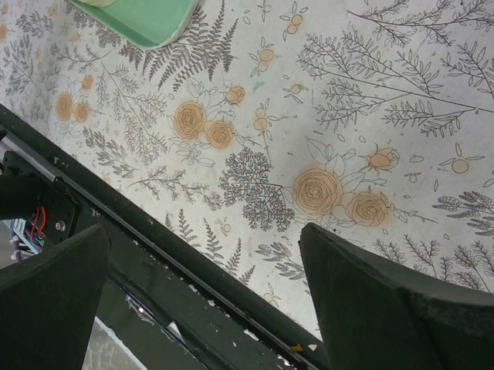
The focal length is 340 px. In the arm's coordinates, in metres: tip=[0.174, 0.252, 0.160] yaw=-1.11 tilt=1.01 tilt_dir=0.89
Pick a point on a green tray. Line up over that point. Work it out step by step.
Green tray: pixel (149, 21)
Spot straight below the gripper: (309, 210)
Offset right in the picture ~ -0.173 m
Offset up in the picture ~ 0.205 m
Picture right, in the arm's axes = (cos(yaw), sin(yaw)) = (cos(-1.11), sin(-1.11)) = (0.445, -0.896)
Picture up, in the arm's axes = (-sin(yaw), cos(yaw)) = (0.896, 0.445)
Move = offset right * picture right + offset up * picture up = -0.173 * (0.445, -0.896) + 0.205 * (0.896, 0.445) = (0.107, 0.246) m
Goal = tip + move = (0.174, 0.252) + (0.107, 0.246) = (0.281, 0.498) m
Distance to move = sqrt(0.107**2 + 0.246**2) = 0.268 m
Lined up already (within 0.02 m)? 0.268 >= 0.02, so no
